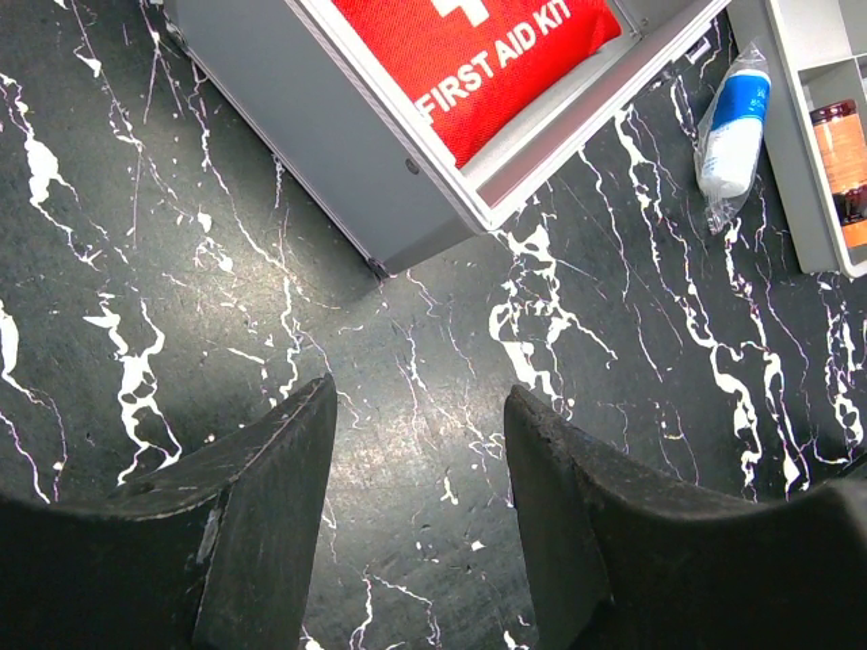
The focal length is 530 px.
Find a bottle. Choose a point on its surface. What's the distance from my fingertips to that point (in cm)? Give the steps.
Where the fingertips would meet: at (417, 396), depth: about 14.9 cm
Bottle: at (733, 149), depth: about 34.1 cm
Ahead = object depth - fingertip depth = 34.1 - 14.9 = 19.2 cm
Right of the fingertips: about 20.3 cm
Down from the fingertips: about -13.5 cm
Distance = sqrt(ahead^2 + right^2 + down^2) = sqrt(19.2^2 + 20.3^2 + (-13.5)^2) = 31.0 cm
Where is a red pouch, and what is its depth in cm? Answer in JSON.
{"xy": [470, 60], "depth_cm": 26.0}
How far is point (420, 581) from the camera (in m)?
0.276
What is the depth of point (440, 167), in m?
0.163
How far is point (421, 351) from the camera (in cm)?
28.3
